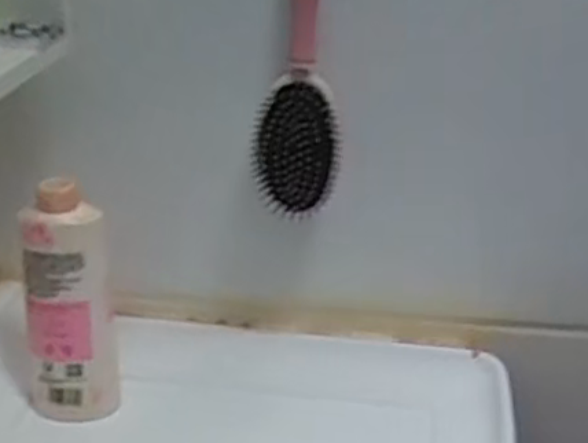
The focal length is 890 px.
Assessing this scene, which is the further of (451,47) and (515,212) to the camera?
(515,212)

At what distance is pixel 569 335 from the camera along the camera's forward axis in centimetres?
77.6

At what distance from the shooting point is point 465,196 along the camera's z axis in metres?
0.829

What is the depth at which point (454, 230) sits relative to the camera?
885mm

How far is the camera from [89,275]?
65.6 cm

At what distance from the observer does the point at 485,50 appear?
2.070 ft

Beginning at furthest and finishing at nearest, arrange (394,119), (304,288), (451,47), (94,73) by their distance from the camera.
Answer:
(304,288) → (94,73) → (394,119) → (451,47)

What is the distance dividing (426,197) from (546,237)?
0.489 ft

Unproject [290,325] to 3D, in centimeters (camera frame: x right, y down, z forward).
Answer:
(-0.3, 9.1, 77.9)

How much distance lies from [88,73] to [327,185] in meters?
0.255

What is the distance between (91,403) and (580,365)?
1.395ft

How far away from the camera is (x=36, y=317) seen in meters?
0.670

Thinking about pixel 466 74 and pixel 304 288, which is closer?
pixel 466 74

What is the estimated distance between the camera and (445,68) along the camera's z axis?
0.650m

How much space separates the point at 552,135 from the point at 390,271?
0.800 feet

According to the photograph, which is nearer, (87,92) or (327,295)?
(87,92)

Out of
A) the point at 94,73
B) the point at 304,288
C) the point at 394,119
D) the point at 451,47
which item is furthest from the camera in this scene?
the point at 304,288

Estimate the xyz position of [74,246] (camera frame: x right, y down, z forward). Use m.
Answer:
(-0.159, 0.018, 0.648)

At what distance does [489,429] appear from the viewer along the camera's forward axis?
72.4 centimetres

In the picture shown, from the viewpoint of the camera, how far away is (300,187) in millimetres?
679

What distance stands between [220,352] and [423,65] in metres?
0.300

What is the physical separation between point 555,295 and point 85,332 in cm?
53.3

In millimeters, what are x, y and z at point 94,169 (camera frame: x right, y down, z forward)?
(-200, -52, 892)
